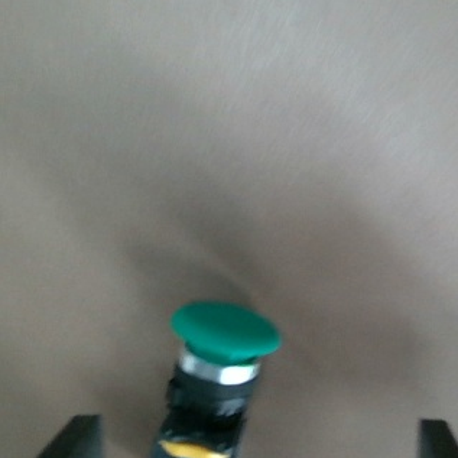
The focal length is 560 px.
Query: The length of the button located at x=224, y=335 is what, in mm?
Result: Roughly 40 mm.
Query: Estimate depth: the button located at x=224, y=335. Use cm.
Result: 19.7 cm from the camera.
